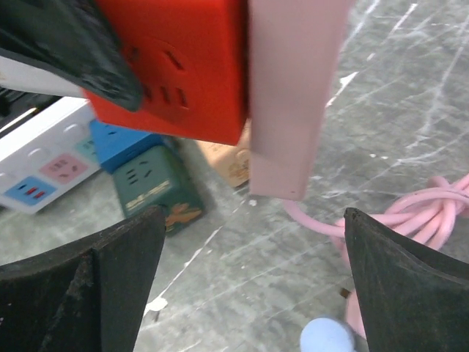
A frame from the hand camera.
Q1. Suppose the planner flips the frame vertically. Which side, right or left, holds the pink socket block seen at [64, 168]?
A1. left

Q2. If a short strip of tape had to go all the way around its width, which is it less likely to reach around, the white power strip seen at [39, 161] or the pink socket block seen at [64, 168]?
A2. the white power strip

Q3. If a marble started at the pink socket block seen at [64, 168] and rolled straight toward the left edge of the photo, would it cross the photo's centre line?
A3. no

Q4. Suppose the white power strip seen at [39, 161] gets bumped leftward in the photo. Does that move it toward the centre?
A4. no

